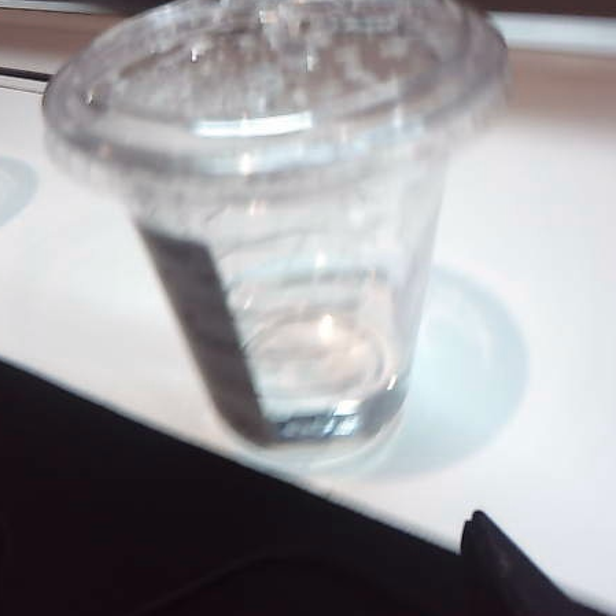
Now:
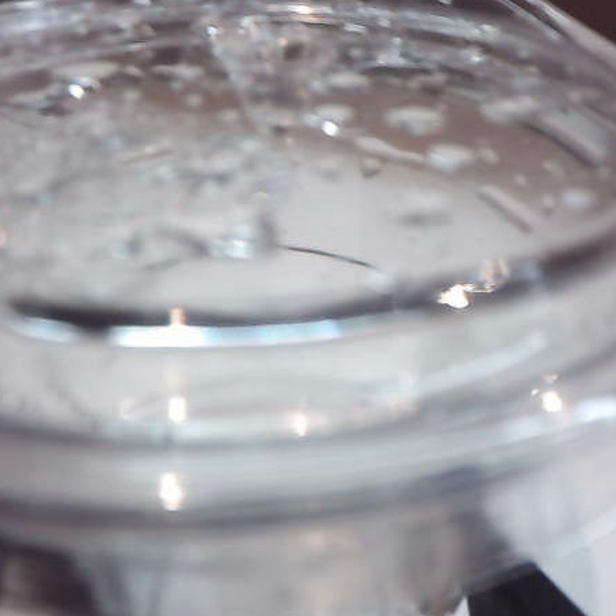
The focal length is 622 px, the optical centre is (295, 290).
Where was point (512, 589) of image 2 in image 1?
on the gripper
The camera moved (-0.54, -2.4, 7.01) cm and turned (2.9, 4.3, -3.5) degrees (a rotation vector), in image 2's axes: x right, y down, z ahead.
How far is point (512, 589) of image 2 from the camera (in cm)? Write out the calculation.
Same point in image 1: it moves with the camera, so can't triangulate
Estimated depth ≈ 8.0 cm
